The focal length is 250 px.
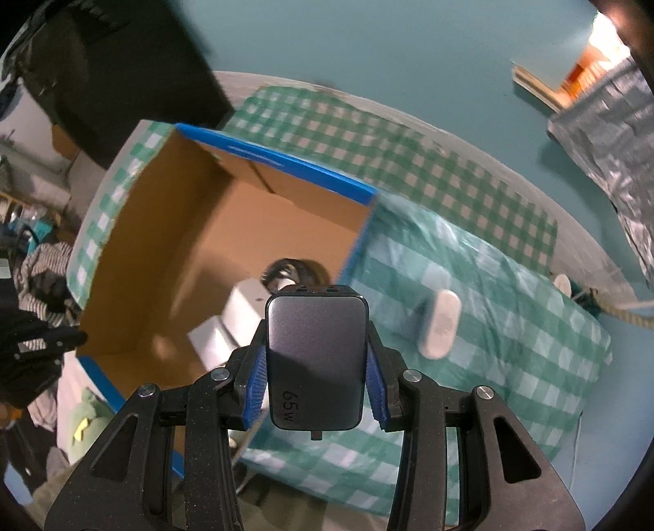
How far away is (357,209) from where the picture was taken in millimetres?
209

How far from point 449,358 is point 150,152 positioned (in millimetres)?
554

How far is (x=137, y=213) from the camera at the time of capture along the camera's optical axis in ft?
0.726

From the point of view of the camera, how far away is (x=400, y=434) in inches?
9.08

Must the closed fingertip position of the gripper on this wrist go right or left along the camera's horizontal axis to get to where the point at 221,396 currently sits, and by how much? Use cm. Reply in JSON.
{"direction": "left", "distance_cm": 3.1}

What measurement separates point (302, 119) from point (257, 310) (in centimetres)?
69.7

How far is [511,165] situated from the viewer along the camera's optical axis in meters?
0.514

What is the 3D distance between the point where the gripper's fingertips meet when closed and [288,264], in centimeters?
13.1

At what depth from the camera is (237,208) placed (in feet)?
0.984

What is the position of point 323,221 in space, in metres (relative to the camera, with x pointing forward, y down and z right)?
(0.283, -0.048, 0.007)

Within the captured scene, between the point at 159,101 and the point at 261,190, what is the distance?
78.1cm

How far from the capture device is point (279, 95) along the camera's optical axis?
712 mm

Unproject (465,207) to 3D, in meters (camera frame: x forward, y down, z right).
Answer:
(0.594, -0.156, 0.411)

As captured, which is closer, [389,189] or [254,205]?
[254,205]

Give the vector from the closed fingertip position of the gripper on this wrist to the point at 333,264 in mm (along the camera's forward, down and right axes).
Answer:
(144, -36, 18)

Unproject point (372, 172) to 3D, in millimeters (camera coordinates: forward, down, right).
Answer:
(626, -244, 149)

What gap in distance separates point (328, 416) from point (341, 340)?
3.6 centimetres

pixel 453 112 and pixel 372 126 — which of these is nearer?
pixel 453 112

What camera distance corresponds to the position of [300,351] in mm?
97

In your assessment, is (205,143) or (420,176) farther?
(420,176)

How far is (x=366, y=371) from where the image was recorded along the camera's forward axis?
96 mm

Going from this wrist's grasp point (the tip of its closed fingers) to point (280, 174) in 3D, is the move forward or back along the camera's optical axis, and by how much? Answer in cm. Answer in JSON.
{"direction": "forward", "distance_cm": 8.6}

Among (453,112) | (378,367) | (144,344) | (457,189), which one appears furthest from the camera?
(457,189)

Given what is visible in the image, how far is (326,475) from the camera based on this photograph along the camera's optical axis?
0.229 m

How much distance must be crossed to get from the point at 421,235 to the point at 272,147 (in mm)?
607

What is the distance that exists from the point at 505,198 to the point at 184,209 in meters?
0.787

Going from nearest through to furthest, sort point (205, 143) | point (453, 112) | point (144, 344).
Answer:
point (205, 143) < point (144, 344) < point (453, 112)
